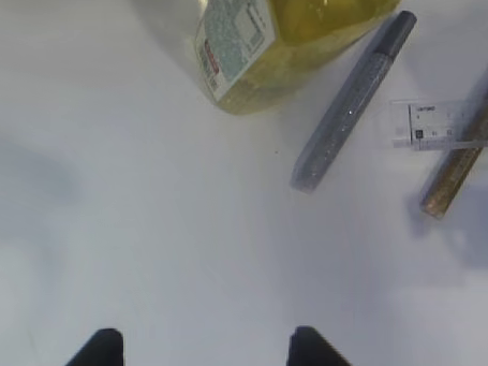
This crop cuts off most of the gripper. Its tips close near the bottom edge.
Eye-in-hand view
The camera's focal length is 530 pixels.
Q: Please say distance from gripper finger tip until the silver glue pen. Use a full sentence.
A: Measured at the fingertips, my distance to the silver glue pen is 246mm.
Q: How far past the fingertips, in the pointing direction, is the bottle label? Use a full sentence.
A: Along the gripper's pointing direction, the bottle label lies ahead of the fingertips by 152mm.
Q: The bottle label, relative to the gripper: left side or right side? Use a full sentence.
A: Relative to the gripper, the bottle label is on the right.
